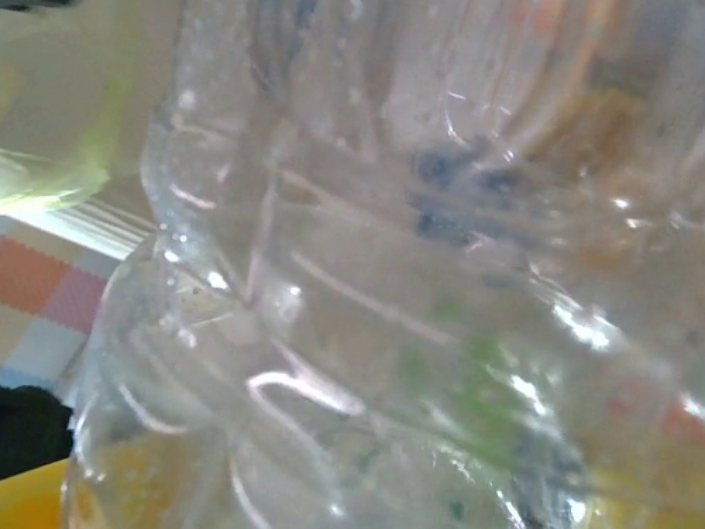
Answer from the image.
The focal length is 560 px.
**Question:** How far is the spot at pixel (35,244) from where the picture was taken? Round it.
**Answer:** 28 inches

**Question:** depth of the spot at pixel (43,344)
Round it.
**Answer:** 30 inches

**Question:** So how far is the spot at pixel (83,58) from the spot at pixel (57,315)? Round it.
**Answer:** 19 inches

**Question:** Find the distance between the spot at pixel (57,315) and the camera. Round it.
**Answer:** 30 inches

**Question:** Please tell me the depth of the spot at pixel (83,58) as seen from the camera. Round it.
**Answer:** 15 inches

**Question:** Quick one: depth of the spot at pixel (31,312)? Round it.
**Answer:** 29 inches

